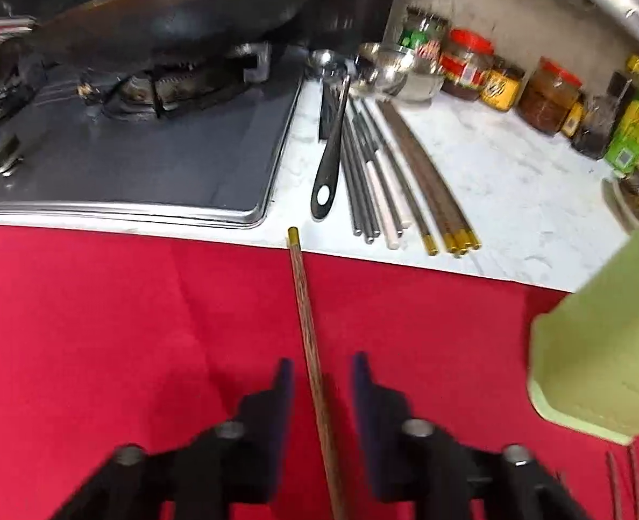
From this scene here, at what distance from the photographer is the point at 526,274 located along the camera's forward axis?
0.786ft

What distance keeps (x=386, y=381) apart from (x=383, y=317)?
0.130ft

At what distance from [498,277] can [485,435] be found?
125mm

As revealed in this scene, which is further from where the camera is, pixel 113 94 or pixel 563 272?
pixel 113 94

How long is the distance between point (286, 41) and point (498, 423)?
578 mm

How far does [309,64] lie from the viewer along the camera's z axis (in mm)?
406

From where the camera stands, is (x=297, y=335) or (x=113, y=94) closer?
(x=297, y=335)

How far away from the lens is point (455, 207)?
10.69 inches

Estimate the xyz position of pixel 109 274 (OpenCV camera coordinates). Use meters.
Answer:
(-0.137, 0.007, 0.185)

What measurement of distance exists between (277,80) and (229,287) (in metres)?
0.30

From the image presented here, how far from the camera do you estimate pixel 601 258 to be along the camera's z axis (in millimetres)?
279

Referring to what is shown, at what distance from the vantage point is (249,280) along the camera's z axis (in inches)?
7.74

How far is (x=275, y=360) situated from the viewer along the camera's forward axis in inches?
6.66

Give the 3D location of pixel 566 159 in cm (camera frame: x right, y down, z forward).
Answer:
(40.5, -17.6, 41.8)

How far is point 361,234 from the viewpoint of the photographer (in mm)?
236

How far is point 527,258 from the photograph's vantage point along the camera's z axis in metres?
0.25

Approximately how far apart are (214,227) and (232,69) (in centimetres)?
22.6

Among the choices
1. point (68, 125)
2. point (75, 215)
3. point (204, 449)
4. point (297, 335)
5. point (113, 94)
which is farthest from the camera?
point (113, 94)

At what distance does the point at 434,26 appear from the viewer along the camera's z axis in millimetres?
381

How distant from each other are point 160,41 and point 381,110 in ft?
0.86

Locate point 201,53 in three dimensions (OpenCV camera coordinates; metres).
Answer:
(-0.111, -0.199, 0.258)

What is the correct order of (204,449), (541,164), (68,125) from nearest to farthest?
(204,449), (68,125), (541,164)

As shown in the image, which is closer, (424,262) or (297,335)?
(297,335)
